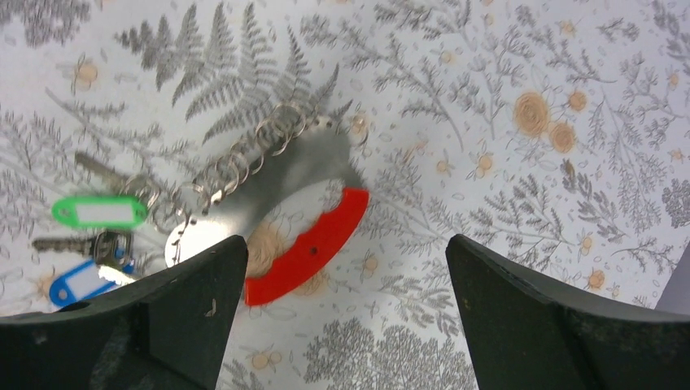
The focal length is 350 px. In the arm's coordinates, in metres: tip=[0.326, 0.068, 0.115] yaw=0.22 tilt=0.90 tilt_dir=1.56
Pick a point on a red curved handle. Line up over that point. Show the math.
Red curved handle: pixel (320, 243)
Where the gripper would land: (305, 223)
Gap right in the image ≈ 0.010 m
Gap up in the image ≈ -0.015 m
Image right, in the arm's axes = (cos(yaw), sin(yaw)) = (cos(0.22), sin(0.22)) = (0.976, 0.218)
Image up, in the arm's axes = (-sin(yaw), cos(yaw)) = (-0.218, 0.976)
Move = gap right × image right + gap up × image up = 0.010 × (0.976, 0.218) + (-0.015) × (-0.218, 0.976) = (0.013, -0.012) m
Target = tip + move = (0.326, 0.068) + (0.013, -0.012) = (0.339, 0.056) m
Distance to move = √(0.013² + (-0.012)²) = 0.018 m
Lined up to begin with (within 0.02 m)? 0.018 < 0.02, so yes
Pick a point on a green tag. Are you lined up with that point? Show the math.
Green tag: pixel (80, 211)
Where the gripper would land: (305, 223)
Gap right in the image ≈ -0.141 m
Gap up in the image ≈ 0.011 m
Image right, in the arm's axes = (cos(yaw), sin(yaw)) = (cos(0.22), sin(0.22)) = (0.976, 0.218)
Image up, in the arm's axes = (-sin(yaw), cos(yaw)) = (-0.218, 0.976)
Move = gap right × image right + gap up × image up = -0.141 × (0.976, 0.218) + 0.011 × (-0.218, 0.976) = (-0.140, -0.020) m
Target = tip + move = (0.326, 0.068) + (-0.140, -0.020) = (0.186, 0.048) m
Distance to move = √((-0.140)² + (-0.020)²) = 0.141 m
Lined up (within 0.02 m)? 0.141 ≥ 0.02, so no
